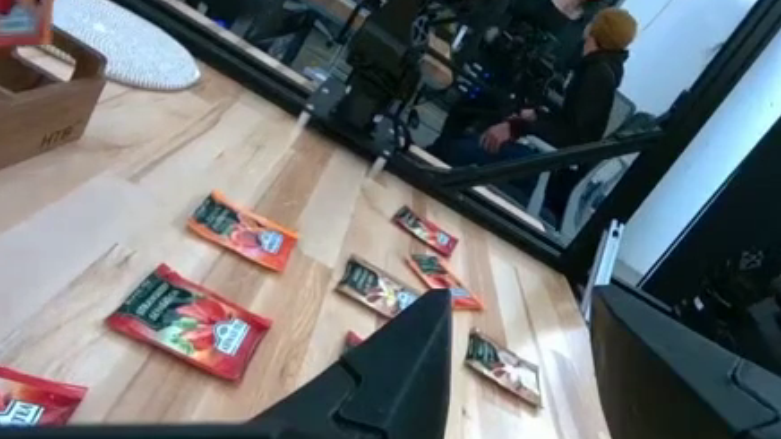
In the camera view, is neither 'the gripper is left of the red sachet at column 172, row 314' nor 'the red sachet at column 172, row 314 is right of the gripper' false? no
Measuring the red sachet at column 172, row 314's sideways offset from the gripper along the camera's right-to-left axis, is it positive or negative? positive
